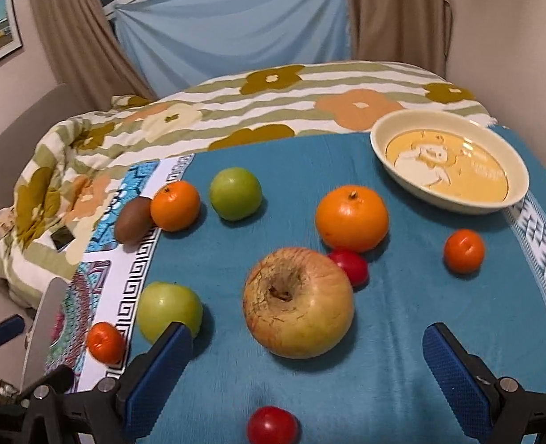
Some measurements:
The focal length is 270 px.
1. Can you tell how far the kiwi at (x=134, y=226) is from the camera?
about 27.9 centimetres
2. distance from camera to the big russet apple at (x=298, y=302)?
about 14.7 centimetres
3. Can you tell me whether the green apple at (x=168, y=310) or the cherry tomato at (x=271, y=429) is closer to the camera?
the cherry tomato
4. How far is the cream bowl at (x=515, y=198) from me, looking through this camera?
about 18.8 centimetres
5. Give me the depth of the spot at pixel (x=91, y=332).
about 18.9 centimetres
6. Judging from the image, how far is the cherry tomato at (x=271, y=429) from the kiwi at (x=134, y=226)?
about 24.6 centimetres
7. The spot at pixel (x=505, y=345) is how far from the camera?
about 13.6 centimetres
